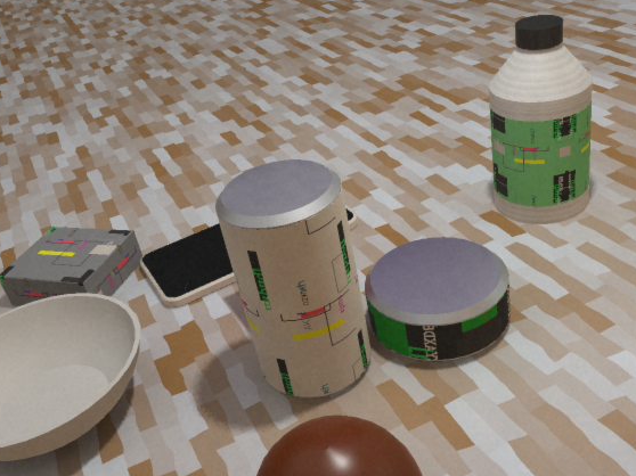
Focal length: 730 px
From the bottle seen at (540,126), how far is the can seen at (296,276)? Use a full sentence.
Answer:
In the real scene, the bottle seen at (540,126) and the can seen at (296,276) are separated by 0.215 m, point to point.
From point (321,366), how far is the box seen at (72,264)? Use a full sentence.
Answer:
In the real scene, point (321,366) and the box seen at (72,264) are separated by 0.230 m, point to point.
From point (17,423), how far is point (190,253)? Use a full sentence.
Answer:
In the real scene, point (17,423) and point (190,253) are separated by 0.176 m, point to point.
From point (263,25), how far is point (279,387)? Use a full sentence.
Answer:
In the real scene, point (263,25) and point (279,387) are separated by 0.768 m, point to point.
